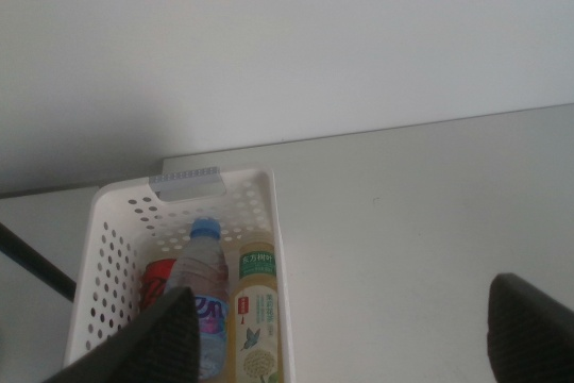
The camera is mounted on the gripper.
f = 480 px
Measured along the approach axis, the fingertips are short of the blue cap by 0.384 m.
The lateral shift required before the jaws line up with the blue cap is 0.143 m left.
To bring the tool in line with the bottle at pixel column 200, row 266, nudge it left.
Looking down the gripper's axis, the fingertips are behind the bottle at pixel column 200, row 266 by 0.327 m.
